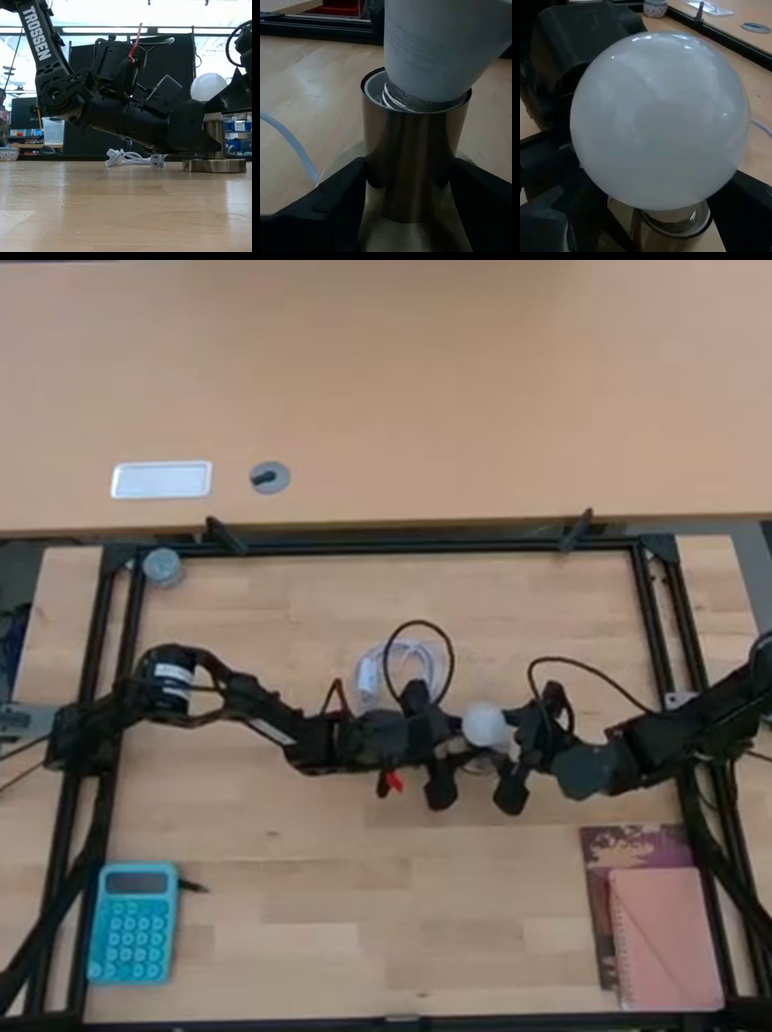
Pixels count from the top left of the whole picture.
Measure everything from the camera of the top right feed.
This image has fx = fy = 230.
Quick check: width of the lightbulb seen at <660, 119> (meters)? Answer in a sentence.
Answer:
The span of the lightbulb seen at <660, 119> from edge to edge is 0.058 m.
